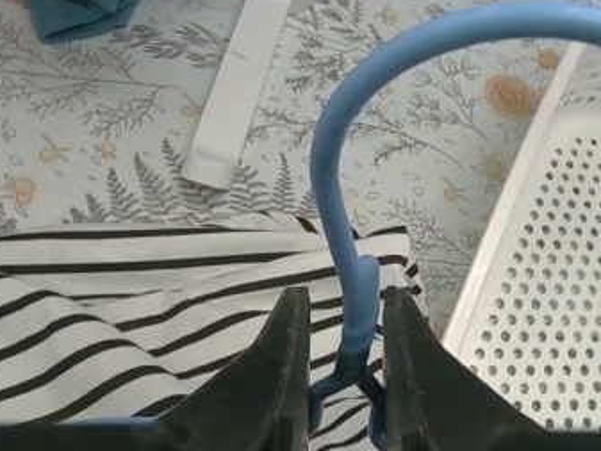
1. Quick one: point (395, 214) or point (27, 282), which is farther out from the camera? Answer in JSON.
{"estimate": "point (395, 214)"}
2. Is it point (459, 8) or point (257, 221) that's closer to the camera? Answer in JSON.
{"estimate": "point (257, 221)"}
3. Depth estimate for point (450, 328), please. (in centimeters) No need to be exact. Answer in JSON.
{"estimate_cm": 32}
